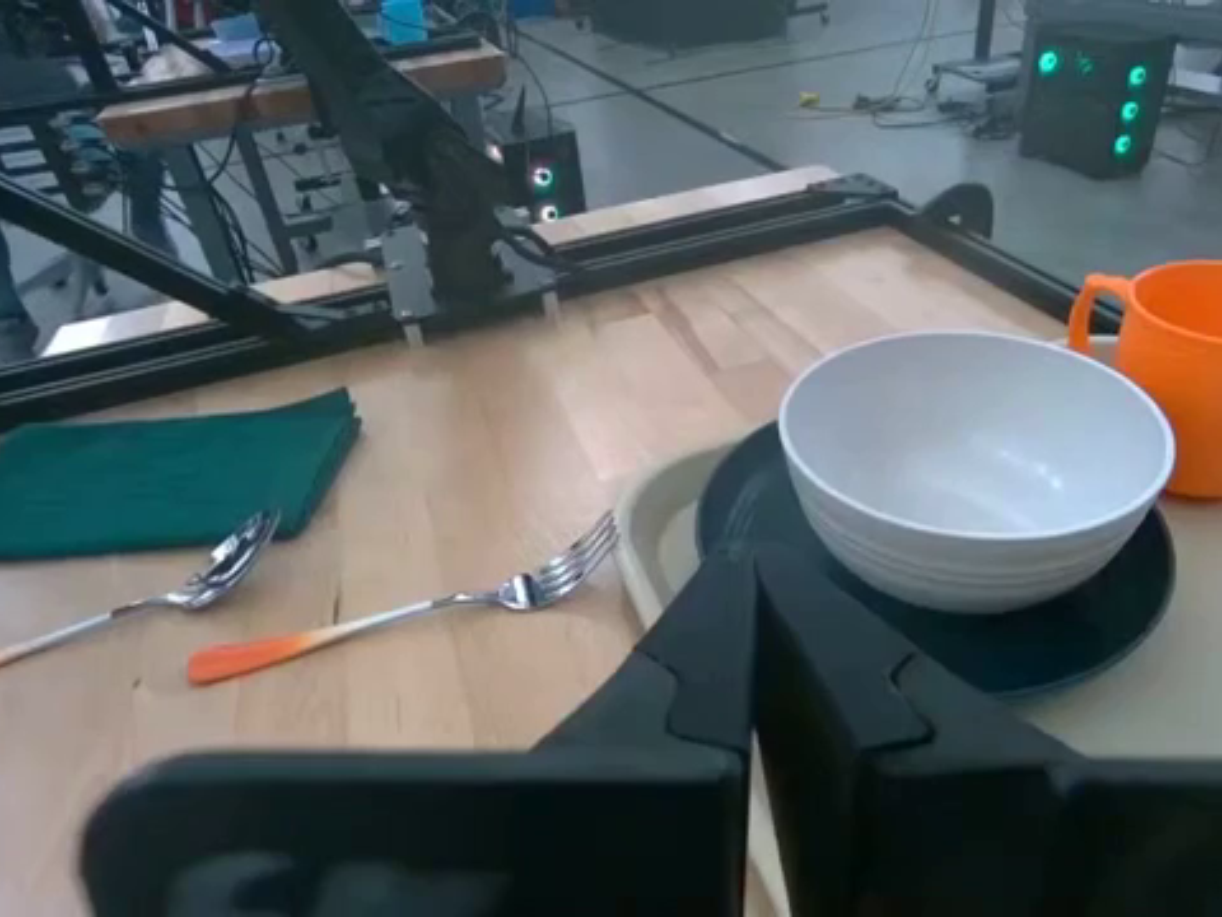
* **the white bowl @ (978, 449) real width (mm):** 138
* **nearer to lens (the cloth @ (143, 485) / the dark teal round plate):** dark teal round plate
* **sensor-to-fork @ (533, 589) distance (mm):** 392
